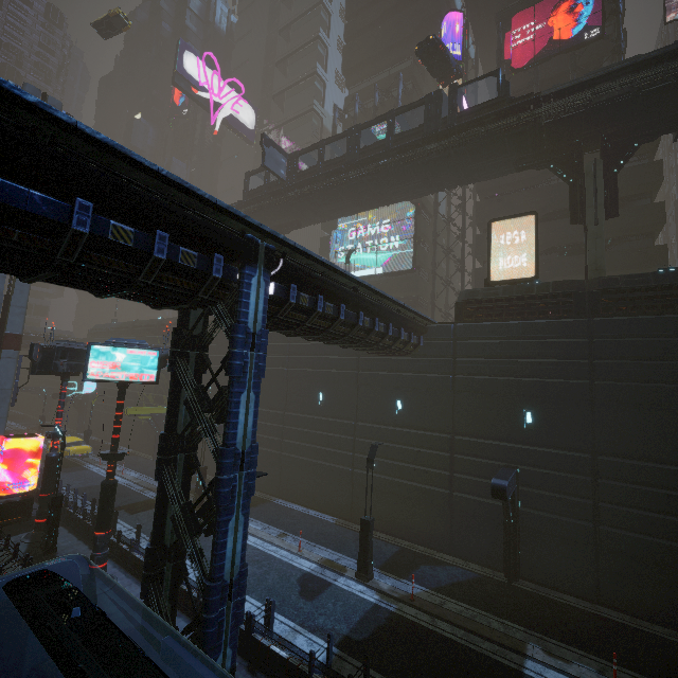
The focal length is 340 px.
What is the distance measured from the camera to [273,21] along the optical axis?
188 ft

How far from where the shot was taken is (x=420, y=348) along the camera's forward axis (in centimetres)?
1947

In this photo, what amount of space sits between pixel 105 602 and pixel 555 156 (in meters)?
30.6

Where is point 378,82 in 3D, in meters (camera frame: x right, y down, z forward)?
(4.53, -29.27, 38.62)

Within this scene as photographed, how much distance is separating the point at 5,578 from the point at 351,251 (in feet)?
81.9

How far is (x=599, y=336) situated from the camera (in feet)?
49.3

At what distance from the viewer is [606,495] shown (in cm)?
1413

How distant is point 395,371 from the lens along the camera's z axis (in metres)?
20.2

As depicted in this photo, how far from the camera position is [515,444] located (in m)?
16.3

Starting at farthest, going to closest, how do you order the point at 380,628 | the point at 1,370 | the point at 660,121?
the point at 1,370
the point at 660,121
the point at 380,628

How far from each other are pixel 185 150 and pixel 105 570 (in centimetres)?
7329

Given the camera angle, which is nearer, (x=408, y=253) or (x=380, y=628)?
(x=380, y=628)

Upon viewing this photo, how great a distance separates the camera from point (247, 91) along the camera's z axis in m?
58.9

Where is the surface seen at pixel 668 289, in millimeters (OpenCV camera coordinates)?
(14001, -2090, 14383)

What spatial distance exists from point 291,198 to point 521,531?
89.8 ft

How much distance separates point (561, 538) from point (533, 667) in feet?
19.6

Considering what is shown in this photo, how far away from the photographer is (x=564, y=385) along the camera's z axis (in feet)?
50.7

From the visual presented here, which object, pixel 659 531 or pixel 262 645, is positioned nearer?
pixel 262 645

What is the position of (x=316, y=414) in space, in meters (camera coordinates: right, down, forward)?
(-1.57, 5.23, 23.42)

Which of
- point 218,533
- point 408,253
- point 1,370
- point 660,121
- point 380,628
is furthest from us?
point 408,253

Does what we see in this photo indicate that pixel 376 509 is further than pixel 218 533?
Yes

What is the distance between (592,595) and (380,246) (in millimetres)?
28988

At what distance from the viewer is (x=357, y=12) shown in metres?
41.0
